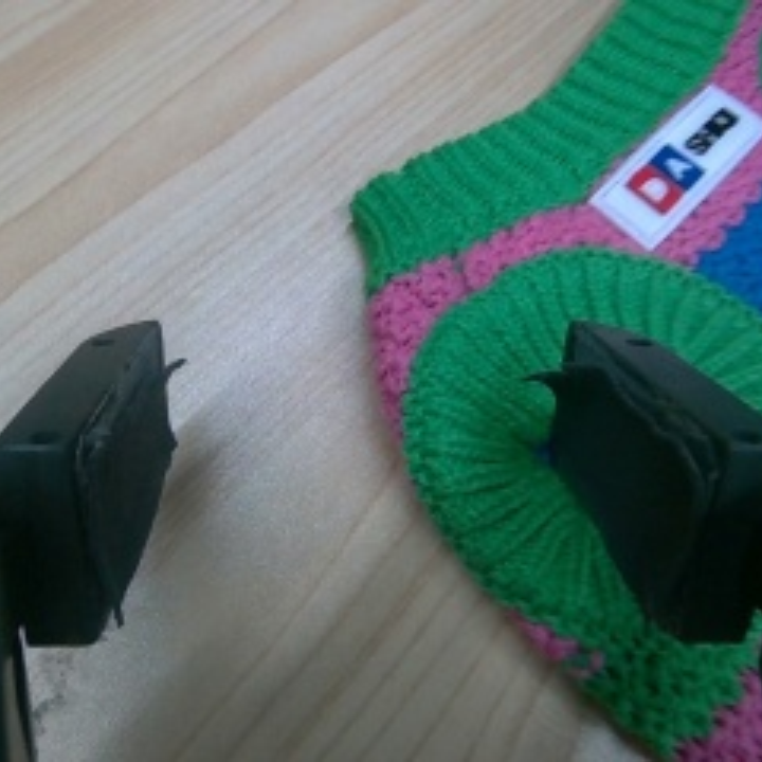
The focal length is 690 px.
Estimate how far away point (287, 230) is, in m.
0.13
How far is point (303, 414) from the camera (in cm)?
11.5
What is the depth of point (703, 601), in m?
0.07
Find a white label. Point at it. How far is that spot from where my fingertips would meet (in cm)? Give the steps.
Where the fingertips would meet: at (376, 393), depth ≈ 11.2 cm
White label: at (677, 166), depth ≈ 12.8 cm
Ahead = object depth − fingertip depth = 12.8 − 11.2 = 1.6 cm
Right of the fingertips ≈ 5.8 cm
Down from the fingertips ≈ -4.2 cm
Straight-line distance = √(ahead² + right² + down²) = √(1.6² + 5.8² + (-4.2)²) = 7.3 cm
